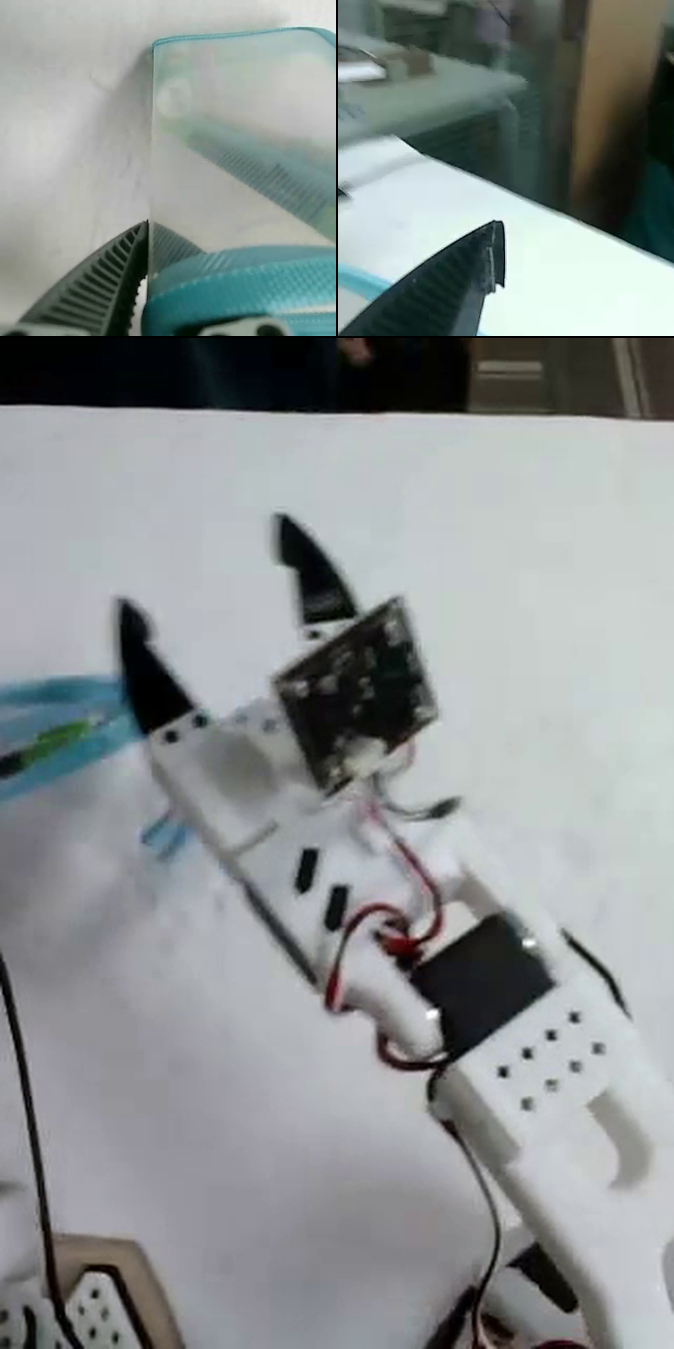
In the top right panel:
Prompt: Need depth of pixel x=513, y=313 from the camera. (in inches) Round it.
Response: 17 inches

Prompt: is pixel x=513, y=218 behind pixel x=625, y=291 depth-wise
(Y/N)
Response: Y

Prompt: How far away does pixel x=507, y=288 sit from the point where this was shot in inches? Round it.
Response: 18 inches

Prompt: For this image, determine the depth of pixel x=495, y=308. (in inches) Round it.
Response: 17 inches

Prompt: what depth is pixel x=476, y=222 at
(in inches) Round it.
Response: 22 inches

Prompt: Judging from the image, how far is pixel x=519, y=276 from pixel x=513, y=218 in inches? Round it.
Response: 4 inches

Prompt: Depth estimate for pixel x=519, y=276, please. (in inches) Round it.
Response: 19 inches

